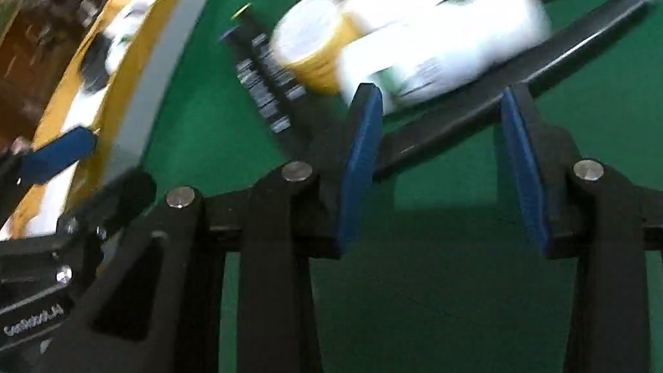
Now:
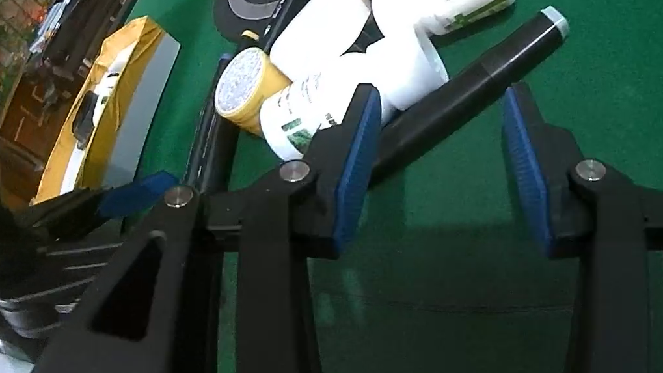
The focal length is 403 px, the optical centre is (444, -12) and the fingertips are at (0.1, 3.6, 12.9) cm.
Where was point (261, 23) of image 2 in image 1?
out of view
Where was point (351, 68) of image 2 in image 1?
[447, 19]
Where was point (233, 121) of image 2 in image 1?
[299, 68]
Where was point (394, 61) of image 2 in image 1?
[498, 13]
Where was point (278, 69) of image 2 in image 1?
[356, 16]
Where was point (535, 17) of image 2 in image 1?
out of view
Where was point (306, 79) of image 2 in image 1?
[390, 28]
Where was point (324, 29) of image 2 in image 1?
out of view
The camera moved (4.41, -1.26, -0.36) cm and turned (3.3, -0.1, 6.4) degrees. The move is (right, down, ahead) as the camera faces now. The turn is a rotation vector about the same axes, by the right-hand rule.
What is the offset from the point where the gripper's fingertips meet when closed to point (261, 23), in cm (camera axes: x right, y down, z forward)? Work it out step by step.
Same point in image 1: out of view, so can't triangulate
Estimated depth ≈ 26.6 cm
Right of the camera ≈ -13.1 cm
Down from the camera ≈ 2.5 cm
Offset = (right, down, depth) - fingertips = (-13.1, 2.5, 26.6) - (0.1, 3.6, 12.9) = (-13.2, -1.1, 13.7) cm
Would the fingertips close on that exact spot? no
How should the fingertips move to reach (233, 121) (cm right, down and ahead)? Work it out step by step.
Same point in image 1: (299, 68)
Lens distortion: too large to triangulate
Estimated depth ≈ 17.6 cm
Right of the camera ≈ -10.7 cm
Down from the camera ≈ 6.7 cm
Offset = (right, down, depth) - fingertips = (-10.7, 6.7, 17.6) - (0.1, 3.6, 12.9) = (-10.8, 3.1, 4.7) cm
Would the fingertips close on that exact spot? no
